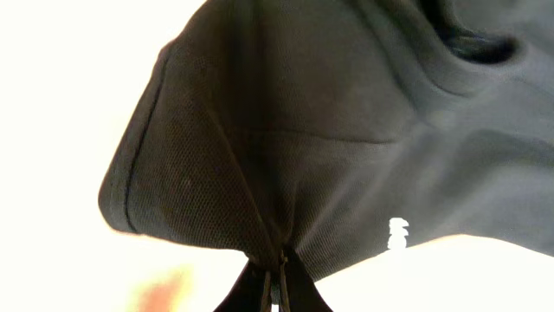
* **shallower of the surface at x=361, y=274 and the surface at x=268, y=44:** the surface at x=268, y=44
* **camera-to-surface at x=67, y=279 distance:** 29.6 centimetres
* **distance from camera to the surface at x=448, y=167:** 23.0 centimetres
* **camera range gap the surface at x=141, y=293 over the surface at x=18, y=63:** 9.6 centimetres
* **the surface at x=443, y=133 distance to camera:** 22.0 centimetres
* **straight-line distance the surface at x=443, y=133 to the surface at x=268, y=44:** 15.2 centimetres
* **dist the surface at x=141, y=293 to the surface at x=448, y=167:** 32.7 centimetres
